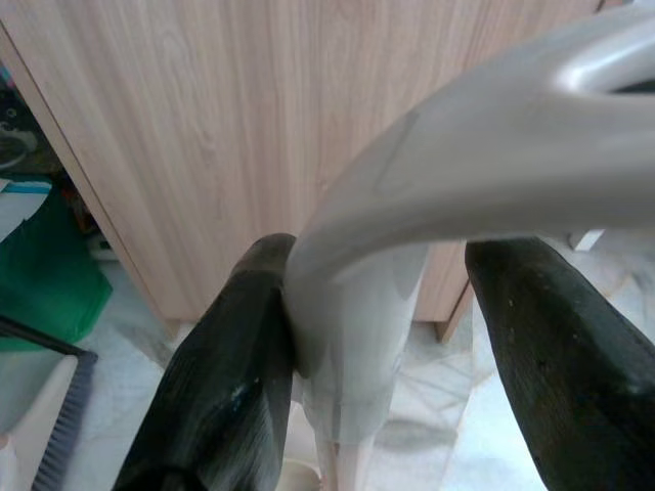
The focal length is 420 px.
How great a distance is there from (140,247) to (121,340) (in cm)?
32.5

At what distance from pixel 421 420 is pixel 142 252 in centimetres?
55.3

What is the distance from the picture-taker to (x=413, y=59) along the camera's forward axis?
1.321ft

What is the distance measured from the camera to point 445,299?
2.375 feet

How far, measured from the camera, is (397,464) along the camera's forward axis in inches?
27.21

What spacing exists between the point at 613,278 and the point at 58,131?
1.104m

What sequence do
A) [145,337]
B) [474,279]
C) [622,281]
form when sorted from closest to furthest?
1. [474,279]
2. [145,337]
3. [622,281]

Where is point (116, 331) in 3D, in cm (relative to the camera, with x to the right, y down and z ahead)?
(-43.5, 18.6, 83.8)

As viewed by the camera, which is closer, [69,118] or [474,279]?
[474,279]

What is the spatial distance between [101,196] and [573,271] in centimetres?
57.4

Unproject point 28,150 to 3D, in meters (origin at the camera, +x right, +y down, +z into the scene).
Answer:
(-0.653, -0.195, 0.888)

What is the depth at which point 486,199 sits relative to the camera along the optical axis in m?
0.061

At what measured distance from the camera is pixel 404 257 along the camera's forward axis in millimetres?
68

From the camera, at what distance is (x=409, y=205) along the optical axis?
0.066m

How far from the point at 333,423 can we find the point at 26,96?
0.488 m

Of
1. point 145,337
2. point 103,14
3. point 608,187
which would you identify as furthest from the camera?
point 145,337

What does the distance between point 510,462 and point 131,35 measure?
81.8 centimetres

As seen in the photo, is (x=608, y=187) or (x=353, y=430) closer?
(x=608, y=187)

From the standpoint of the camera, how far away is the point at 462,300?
2.360 feet

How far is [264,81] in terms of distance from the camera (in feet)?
1.371

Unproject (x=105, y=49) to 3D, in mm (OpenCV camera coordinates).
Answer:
(-214, -183, 392)

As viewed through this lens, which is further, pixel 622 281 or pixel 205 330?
pixel 622 281

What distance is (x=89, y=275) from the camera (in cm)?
85.6
